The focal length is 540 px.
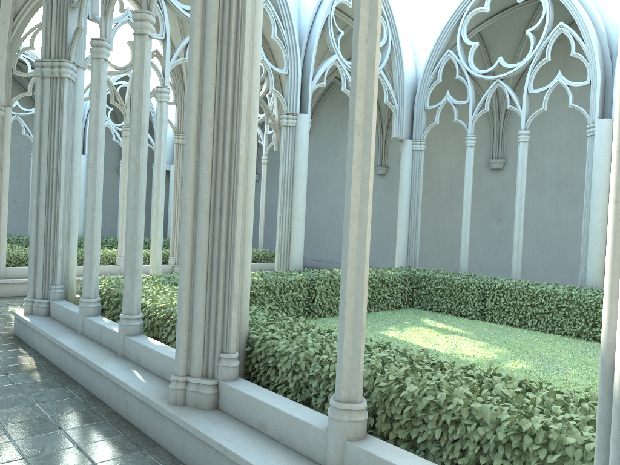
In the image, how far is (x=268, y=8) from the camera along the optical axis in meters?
10.4

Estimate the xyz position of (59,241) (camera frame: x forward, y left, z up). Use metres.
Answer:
(7.81, 3.64, -0.14)

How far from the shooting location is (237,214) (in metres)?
4.33

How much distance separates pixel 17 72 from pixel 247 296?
10058mm

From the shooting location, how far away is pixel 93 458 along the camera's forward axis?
4142 mm

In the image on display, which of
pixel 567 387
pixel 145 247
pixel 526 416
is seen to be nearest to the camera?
pixel 526 416

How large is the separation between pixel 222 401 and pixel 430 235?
579 inches

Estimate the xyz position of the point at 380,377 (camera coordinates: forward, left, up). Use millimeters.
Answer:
(3586, -471, -968)

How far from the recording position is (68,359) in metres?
6.22

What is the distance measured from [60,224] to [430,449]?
645cm

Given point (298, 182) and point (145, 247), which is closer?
point (298, 182)

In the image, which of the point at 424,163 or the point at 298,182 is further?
the point at 424,163

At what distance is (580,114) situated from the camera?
14.5 metres

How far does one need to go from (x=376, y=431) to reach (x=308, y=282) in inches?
258

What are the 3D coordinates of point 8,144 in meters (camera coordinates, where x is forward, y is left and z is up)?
(11.60, 6.52, 1.90)

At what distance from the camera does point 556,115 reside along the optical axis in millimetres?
15047

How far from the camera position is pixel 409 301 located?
39.4 feet

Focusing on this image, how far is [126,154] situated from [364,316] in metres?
11.5

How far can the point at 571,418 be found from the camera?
116 inches

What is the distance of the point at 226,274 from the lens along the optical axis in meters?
4.37

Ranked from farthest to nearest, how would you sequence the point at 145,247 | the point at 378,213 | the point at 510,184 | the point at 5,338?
the point at 145,247
the point at 378,213
the point at 510,184
the point at 5,338

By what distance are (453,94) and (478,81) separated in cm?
138

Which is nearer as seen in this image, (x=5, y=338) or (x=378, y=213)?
(x=5, y=338)
